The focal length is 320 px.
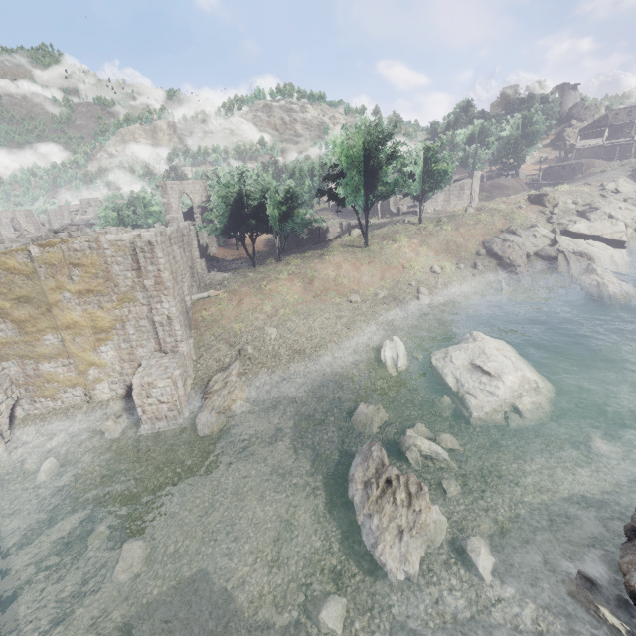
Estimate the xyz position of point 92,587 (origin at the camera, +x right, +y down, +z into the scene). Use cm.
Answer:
(-780, 935, 1102)

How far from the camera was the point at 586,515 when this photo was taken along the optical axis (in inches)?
423

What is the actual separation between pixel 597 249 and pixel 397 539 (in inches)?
1486

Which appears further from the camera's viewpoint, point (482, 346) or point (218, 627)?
point (482, 346)

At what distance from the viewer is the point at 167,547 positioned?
11859 millimetres

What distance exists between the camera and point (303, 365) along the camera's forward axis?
20.9 metres

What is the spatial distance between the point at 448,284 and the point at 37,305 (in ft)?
103

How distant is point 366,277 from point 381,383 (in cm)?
1461

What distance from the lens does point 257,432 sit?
16.4m

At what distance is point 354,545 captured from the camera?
10969 millimetres

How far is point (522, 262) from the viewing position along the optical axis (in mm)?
33594

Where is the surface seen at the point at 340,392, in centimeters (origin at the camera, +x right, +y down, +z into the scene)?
(130, 431, 1852)

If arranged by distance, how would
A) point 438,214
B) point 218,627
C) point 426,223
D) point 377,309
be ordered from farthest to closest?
1. point 438,214
2. point 426,223
3. point 377,309
4. point 218,627

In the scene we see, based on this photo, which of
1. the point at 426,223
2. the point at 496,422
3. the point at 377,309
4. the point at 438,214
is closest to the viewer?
the point at 496,422

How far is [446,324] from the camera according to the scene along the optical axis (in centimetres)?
2545

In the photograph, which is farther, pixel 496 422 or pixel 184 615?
pixel 496 422

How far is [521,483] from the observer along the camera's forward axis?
1242cm

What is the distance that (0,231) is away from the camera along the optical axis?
71.6m

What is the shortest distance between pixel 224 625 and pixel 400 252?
31.2m

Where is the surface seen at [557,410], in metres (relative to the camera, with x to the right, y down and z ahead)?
(12.19, 4.72, 16.16)

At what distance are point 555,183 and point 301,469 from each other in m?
62.7

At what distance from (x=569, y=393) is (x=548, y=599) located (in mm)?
11970
